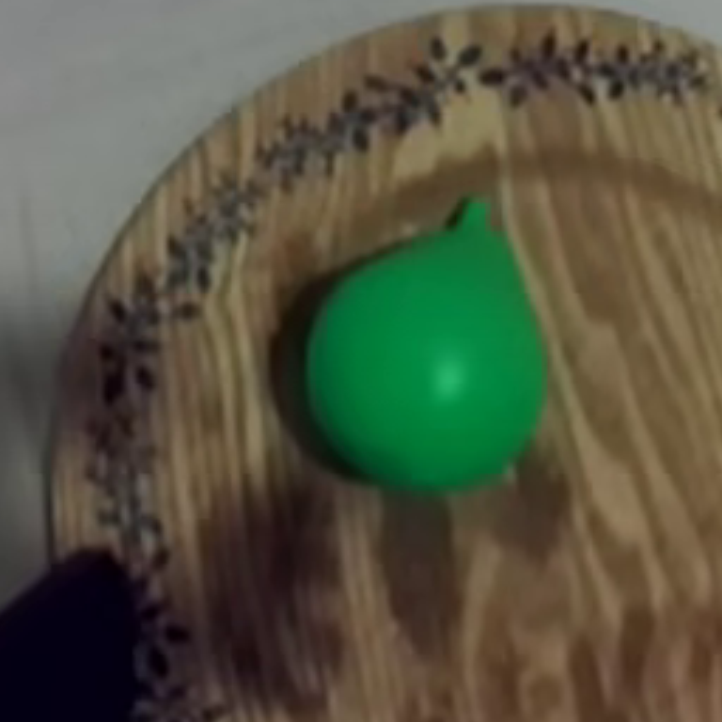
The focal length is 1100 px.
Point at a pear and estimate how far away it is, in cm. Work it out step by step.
Position in the image: (421, 359)
Edge pixels: (371, 261), (493, 481)
Span in pixels = sqrt((493 - 371)^2 + (481 - 261)^2) = 252 px
True span: about 7.3 cm
Distance from the camera = focal length * true span / span in pixels = 1100 * 7.3 / 252 = 31.9 cm
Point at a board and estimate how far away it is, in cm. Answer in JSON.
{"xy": [695, 458], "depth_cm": 36.2}
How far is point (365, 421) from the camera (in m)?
0.31
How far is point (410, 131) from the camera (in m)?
0.35
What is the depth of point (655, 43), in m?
0.37
